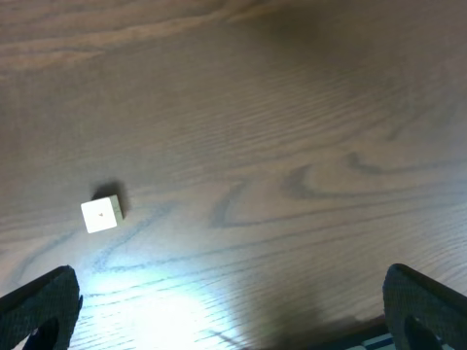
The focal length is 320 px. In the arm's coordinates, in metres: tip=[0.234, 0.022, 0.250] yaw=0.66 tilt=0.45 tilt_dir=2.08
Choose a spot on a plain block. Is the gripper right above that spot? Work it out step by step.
Plain block: pixel (101, 213)
Spot straight below the gripper: (211, 207)
Error right in the image ≈ -0.111 m
Error up in the image ≈ -0.003 m
Image right, in the arm's axes = (cos(yaw), sin(yaw)) = (cos(0.66), sin(0.66)) = (0.790, 0.613)
Image up, in the arm's axes = (-sin(yaw), cos(yaw)) = (-0.613, 0.790)
Move = error right × image right + error up × image up = -0.111 × (0.790, 0.613) + (-0.003) × (-0.613, 0.790) = (-0.086, -0.070) m
Target = tip + move = (0.234, 0.022) + (-0.086, -0.070) = (0.148, -0.048) m
Distance to move = √((-0.086)² + (-0.070)²) = 0.111 m
Lined up (within 0.02 m)? 0.111 ≥ 0.02, so no
